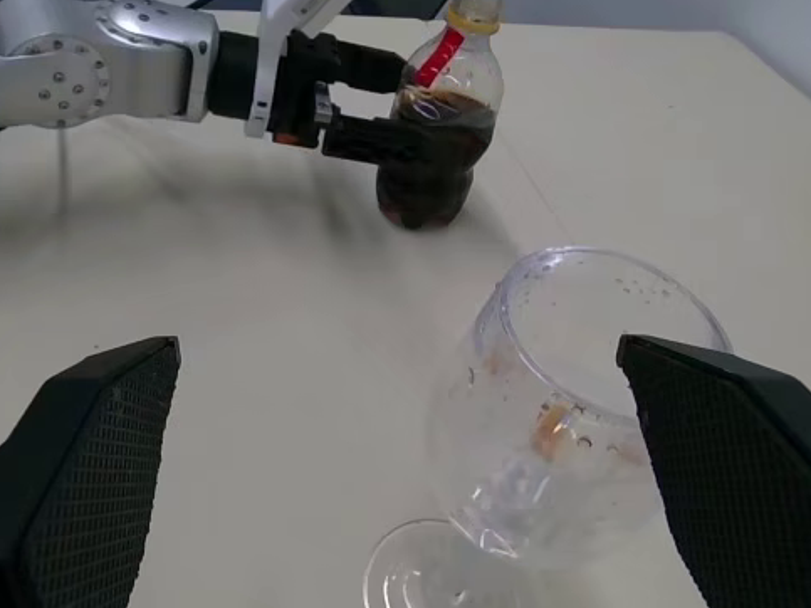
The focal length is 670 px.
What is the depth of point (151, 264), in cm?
39.1
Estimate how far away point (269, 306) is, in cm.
37.9
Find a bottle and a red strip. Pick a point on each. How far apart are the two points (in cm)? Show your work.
Bottle: pixel (450, 91), depth ≈ 37.4 cm
Red strip: pixel (450, 42), depth ≈ 36.2 cm
Gap in the image plane ≈ 2.3 cm
Depth gap = 37.4 - 36.2 = 1.2 cm
Total distance = √(gap in the image plane² + depth gap²) = √(2.3² + 1.2²) = 2.6 cm
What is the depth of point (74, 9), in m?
0.33
